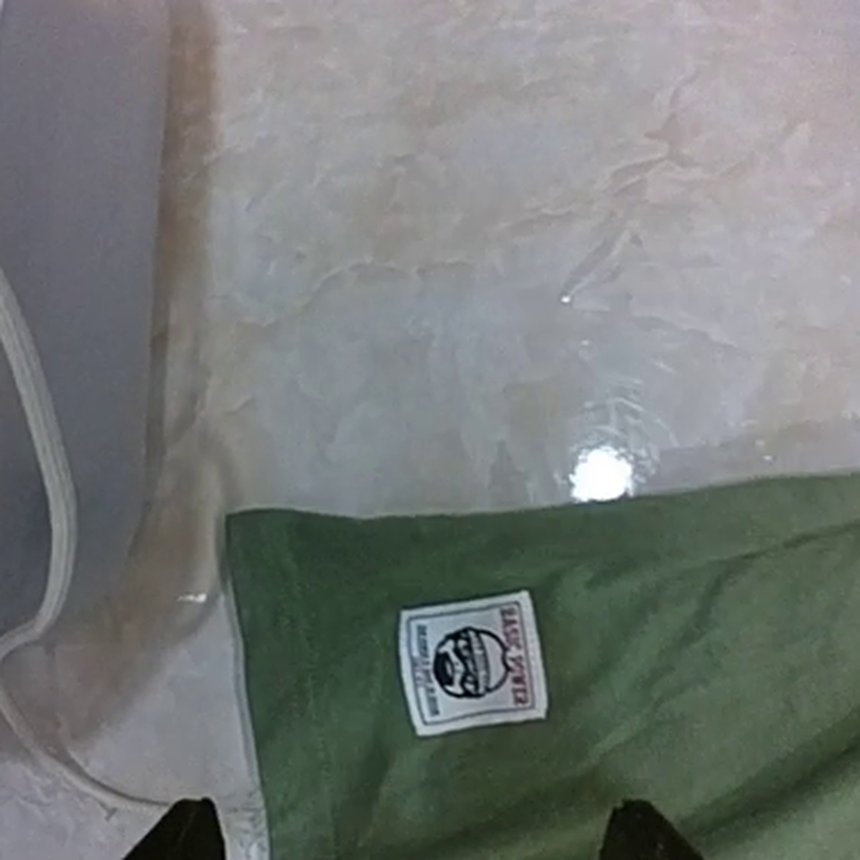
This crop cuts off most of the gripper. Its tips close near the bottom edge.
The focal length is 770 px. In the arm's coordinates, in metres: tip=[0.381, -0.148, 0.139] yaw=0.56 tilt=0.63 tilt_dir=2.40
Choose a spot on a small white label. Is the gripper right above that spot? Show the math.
Small white label: pixel (473, 672)
Spot straight below the gripper: (497, 692)
Error right in the image ≈ -0.007 m
Error up in the image ≈ 0.006 m
Image right, in the arm's axes = (cos(yaw), sin(yaw)) = (cos(0.56), sin(0.56)) = (0.847, 0.531)
Image up, in the arm's axes = (-sin(yaw), cos(yaw)) = (-0.531, 0.847)
Move = error right × image right + error up × image up = -0.007 × (0.847, 0.531) + 0.006 × (-0.531, 0.847) = (-0.009, 0.001) m
Goal = tip + move = (0.381, -0.148) + (-0.009, 0.001) = (0.372, -0.147) m
Distance to move = √((-0.009)² + 0.001²) = 0.009 m
Lined up (within 0.02 m)? 0.009 < 0.02, so yes
